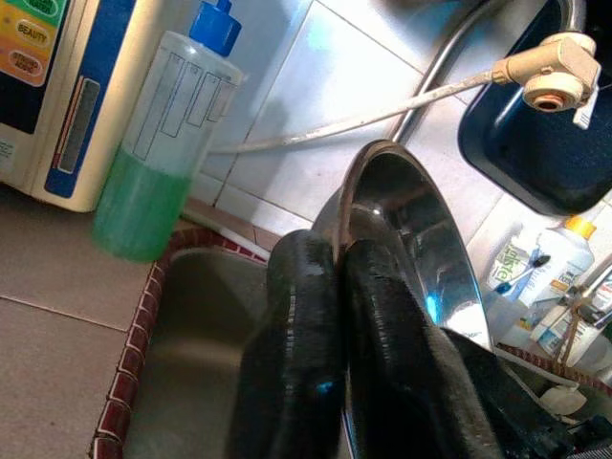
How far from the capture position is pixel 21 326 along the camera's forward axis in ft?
0.693

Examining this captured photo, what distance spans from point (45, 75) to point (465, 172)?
1.693 feet

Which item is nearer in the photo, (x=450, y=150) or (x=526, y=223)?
(x=450, y=150)

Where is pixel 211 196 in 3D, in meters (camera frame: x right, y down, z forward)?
(-0.126, -0.045, 0.498)

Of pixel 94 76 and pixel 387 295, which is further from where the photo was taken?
pixel 94 76

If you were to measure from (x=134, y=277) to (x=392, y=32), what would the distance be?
0.401m

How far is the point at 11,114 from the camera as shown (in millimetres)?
255

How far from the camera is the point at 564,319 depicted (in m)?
0.717

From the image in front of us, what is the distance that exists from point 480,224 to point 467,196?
60mm

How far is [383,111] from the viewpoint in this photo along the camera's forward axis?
1.428ft

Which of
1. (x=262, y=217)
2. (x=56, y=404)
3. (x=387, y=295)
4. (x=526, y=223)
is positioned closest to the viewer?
(x=387, y=295)

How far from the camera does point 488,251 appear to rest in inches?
25.23

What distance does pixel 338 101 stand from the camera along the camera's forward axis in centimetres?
48.2

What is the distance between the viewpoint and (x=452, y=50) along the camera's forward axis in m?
0.450

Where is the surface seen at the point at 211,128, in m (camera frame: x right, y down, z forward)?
(-0.073, -0.078, 0.290)

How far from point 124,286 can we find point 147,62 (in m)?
0.160

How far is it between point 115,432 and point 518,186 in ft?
1.904

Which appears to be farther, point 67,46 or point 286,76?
point 286,76

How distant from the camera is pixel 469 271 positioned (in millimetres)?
231

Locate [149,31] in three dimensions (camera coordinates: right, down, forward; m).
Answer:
(-0.106, -0.133, 0.253)

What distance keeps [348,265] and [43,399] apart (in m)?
0.179

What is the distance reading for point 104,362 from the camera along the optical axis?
0.718 feet

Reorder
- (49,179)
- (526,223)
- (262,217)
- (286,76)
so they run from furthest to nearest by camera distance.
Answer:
(526,223) > (262,217) > (286,76) > (49,179)
